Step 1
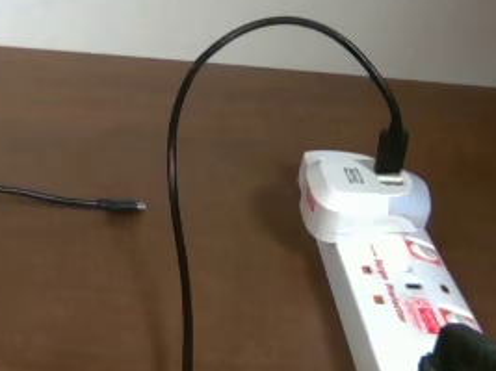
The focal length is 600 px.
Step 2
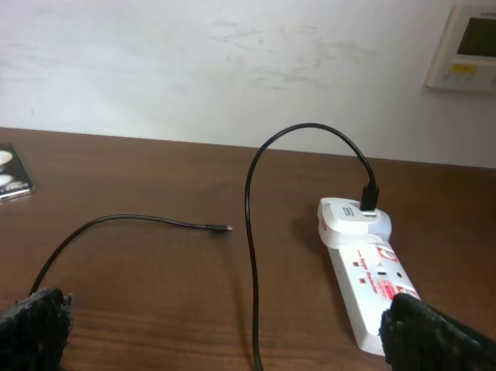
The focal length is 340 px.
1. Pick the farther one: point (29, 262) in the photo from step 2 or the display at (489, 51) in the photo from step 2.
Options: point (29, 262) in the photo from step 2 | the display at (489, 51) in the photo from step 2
the display at (489, 51) in the photo from step 2
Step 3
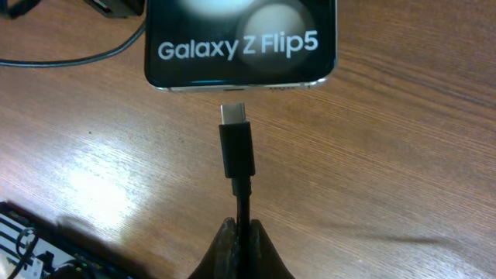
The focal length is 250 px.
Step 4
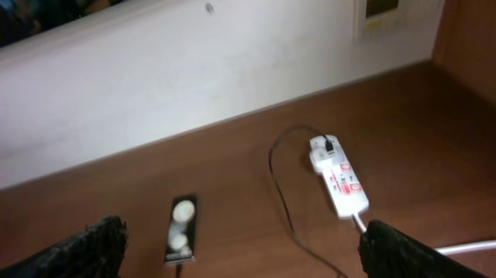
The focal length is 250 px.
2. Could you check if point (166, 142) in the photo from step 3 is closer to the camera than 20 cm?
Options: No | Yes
No
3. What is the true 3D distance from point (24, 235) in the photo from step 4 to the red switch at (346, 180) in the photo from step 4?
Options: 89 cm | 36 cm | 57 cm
89 cm
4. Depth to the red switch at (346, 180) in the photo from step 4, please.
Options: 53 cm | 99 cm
53 cm
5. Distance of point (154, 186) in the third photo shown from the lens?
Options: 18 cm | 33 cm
33 cm
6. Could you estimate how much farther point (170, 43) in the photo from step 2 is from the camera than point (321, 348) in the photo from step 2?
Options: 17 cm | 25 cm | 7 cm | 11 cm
25 cm
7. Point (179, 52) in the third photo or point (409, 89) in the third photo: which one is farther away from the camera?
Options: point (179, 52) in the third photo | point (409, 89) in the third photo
point (409, 89) in the third photo
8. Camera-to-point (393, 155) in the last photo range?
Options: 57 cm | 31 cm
57 cm
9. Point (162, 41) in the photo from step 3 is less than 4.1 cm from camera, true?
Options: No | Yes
No
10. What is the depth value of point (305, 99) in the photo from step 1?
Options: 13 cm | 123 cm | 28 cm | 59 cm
59 cm
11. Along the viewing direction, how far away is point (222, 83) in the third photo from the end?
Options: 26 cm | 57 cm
57 cm
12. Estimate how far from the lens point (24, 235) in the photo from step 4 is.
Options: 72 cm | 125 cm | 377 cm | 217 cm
72 cm
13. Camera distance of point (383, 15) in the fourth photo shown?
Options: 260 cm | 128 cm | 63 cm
63 cm
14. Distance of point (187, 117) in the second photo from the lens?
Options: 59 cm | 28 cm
59 cm
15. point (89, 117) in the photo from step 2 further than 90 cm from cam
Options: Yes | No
No
